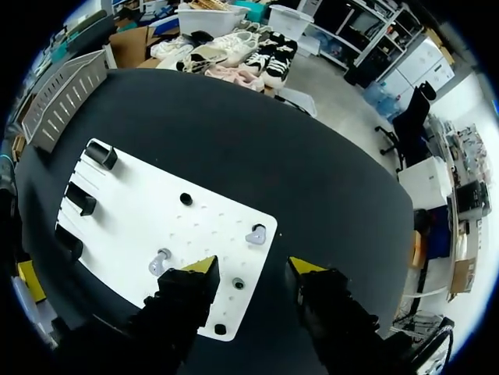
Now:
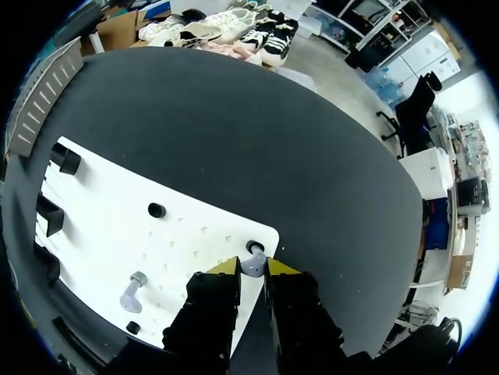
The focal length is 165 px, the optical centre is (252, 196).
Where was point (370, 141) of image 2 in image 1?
[360, 154]
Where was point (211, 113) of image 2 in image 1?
[227, 131]
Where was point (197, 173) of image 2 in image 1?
[217, 175]
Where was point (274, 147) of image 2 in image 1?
[274, 157]
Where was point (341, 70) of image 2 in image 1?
[340, 88]
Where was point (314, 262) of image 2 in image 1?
[308, 248]
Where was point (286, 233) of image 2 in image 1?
[284, 222]
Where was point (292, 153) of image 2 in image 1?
[288, 162]
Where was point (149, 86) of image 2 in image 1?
[175, 105]
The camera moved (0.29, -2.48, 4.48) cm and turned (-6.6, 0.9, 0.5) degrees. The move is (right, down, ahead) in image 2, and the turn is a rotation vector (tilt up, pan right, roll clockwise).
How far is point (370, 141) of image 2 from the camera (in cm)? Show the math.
Same point in image 1: (360, 154)
Lens distortion: too large to triangulate
Estimated depth ≈ 19.9 cm
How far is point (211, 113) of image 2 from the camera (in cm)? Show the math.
Same point in image 1: (227, 131)
Lens distortion: too large to triangulate
Estimated depth ≈ 14.3 cm
